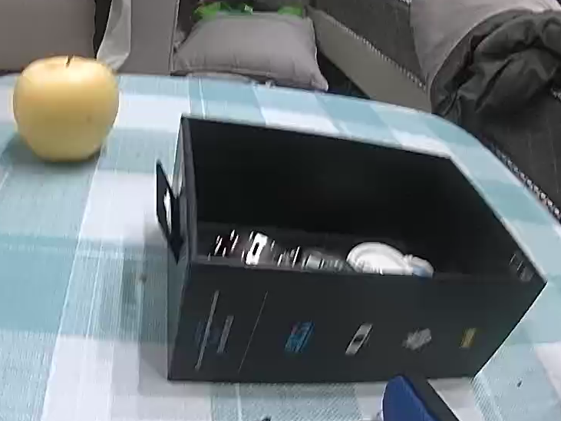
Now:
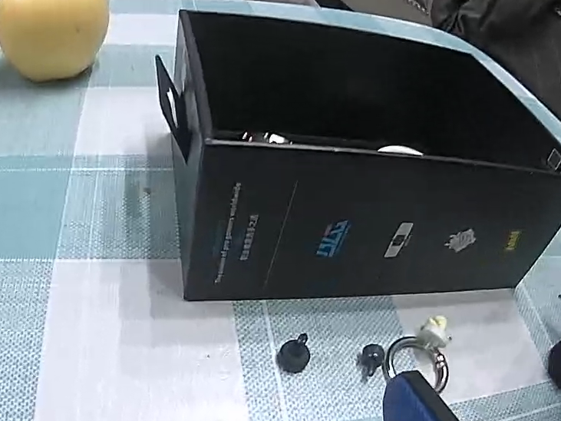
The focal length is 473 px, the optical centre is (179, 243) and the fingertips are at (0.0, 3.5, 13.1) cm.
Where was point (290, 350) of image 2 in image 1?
out of view
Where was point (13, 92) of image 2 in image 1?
[27, 169]
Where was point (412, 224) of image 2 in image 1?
[370, 326]
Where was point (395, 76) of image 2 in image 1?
[376, 180]
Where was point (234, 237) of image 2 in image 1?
[212, 333]
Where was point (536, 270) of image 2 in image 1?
[496, 360]
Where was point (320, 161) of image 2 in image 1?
[287, 278]
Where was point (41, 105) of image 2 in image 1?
[52, 185]
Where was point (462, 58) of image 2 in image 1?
[440, 163]
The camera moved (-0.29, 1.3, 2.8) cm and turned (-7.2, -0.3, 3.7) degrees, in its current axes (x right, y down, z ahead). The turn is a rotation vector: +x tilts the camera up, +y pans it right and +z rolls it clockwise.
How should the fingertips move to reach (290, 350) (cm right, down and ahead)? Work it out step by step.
Match in image 1: out of view, so can't triangulate
Estimated depth: about 16.0 cm
Right of the camera: about 3.9 cm
Down from the camera: about 3.7 cm
From the fingertips = (right, down, depth) - fingertips = (3.9, 3.7, 16.0) - (0.0, 3.5, 13.1) = (3.9, 0.2, 2.9) cm
Between the fingers? no
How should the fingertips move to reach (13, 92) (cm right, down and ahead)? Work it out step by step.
Match in image 1: (27, 169)
Lens distortion: too large to triangulate
Estimated depth: about 28.4 cm
Right of the camera: about -10.8 cm
Down from the camera: about -9.8 cm
From the fingertips = (right, down, depth) - fingertips = (-10.8, -9.8, 28.4) - (0.0, 3.5, 13.1) = (-10.8, -13.3, 15.3) cm
Between the fingers? no
